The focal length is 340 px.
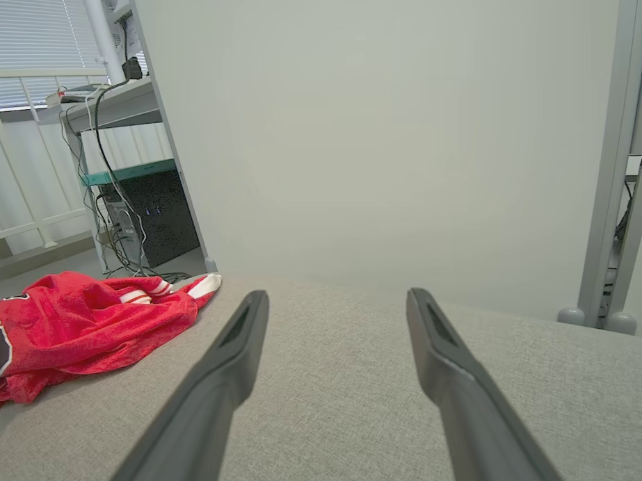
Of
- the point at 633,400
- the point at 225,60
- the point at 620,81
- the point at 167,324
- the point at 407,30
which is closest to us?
the point at 633,400

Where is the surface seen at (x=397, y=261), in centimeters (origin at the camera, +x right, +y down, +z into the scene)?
(16.2, 4.5, 72.2)

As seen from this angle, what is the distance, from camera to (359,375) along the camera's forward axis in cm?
28.0

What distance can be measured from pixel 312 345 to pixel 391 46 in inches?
20.49

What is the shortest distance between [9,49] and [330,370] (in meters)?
3.08

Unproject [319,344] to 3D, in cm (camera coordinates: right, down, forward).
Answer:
(-0.2, 10.3, 33.3)

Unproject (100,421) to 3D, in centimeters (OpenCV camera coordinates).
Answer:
(-18.5, 15.2, 27.8)

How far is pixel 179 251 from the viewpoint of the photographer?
2.11m

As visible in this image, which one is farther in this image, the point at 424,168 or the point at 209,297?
the point at 424,168

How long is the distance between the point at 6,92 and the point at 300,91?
2.52 m

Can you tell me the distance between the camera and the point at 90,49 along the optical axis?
2.55 m

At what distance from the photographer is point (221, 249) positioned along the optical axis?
41.92 inches

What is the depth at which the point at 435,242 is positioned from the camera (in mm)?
660

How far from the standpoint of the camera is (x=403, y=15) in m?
0.57

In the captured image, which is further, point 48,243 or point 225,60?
point 48,243

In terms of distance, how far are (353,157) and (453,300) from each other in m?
0.35

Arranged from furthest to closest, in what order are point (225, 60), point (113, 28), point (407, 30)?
point (113, 28) > point (225, 60) > point (407, 30)

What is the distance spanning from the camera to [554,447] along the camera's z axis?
0.19 m

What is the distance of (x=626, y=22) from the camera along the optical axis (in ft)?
1.38

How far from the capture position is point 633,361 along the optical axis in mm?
258

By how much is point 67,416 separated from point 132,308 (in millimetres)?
125

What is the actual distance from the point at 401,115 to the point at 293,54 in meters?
0.26

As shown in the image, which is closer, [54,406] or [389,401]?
[389,401]
